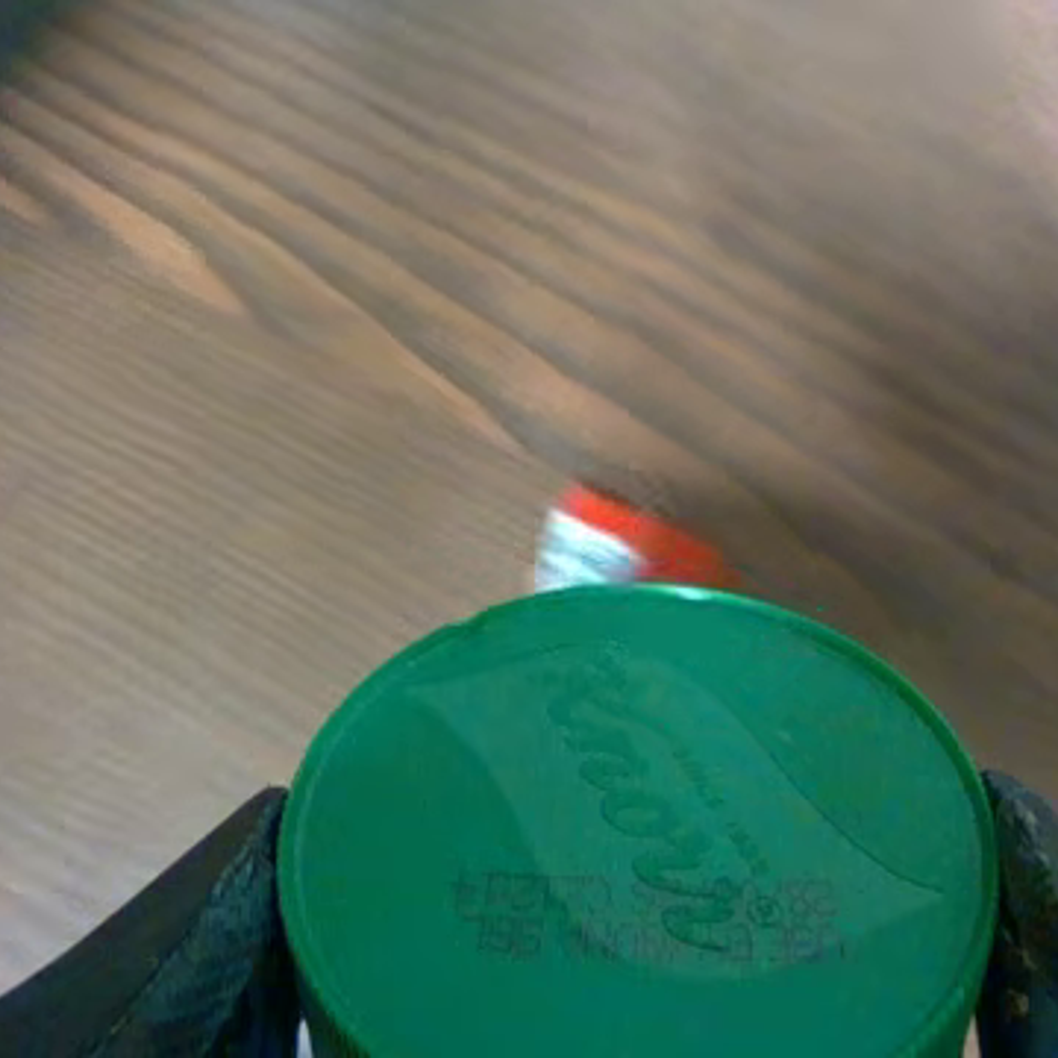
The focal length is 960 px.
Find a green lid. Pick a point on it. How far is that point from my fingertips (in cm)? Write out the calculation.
Where the fingertips would meet: at (617, 875), depth ≈ 9.5 cm
Green lid: at (639, 839), depth ≈ 7.9 cm
Forward = object depth - fingertip depth = 7.9 - 9.5 = -1.6 cm
Right of the fingertips ≈ 0.2 cm
Down from the fingertips ≈ -0.9 cm
Distance = √(forward² + right² + down²) = √((-1.6)² + 0.2² + (-0.9)²) = 1.8 cm
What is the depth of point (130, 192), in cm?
24.0
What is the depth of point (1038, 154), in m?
0.236
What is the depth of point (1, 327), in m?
0.230
